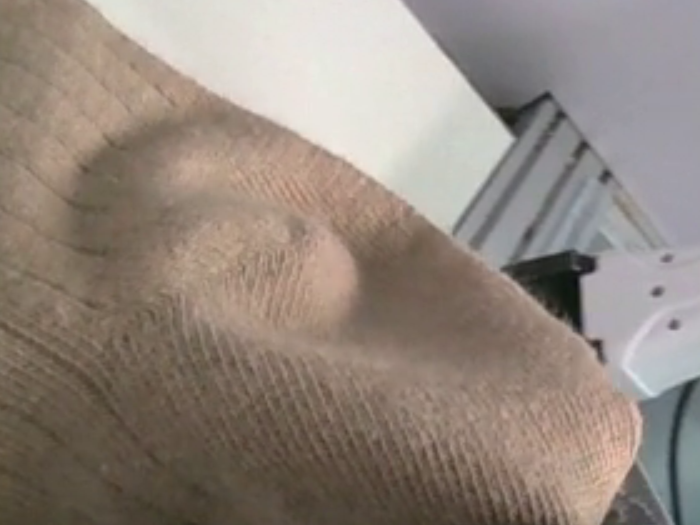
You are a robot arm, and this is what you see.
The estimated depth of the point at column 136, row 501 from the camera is 9.7 cm.
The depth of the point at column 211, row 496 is 9.2 cm.
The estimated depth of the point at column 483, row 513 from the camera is 7.7 cm.
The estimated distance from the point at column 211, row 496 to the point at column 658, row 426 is 70.6 cm.
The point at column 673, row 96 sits 77.1 cm from the camera.
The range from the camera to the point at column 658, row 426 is 75.0 cm.
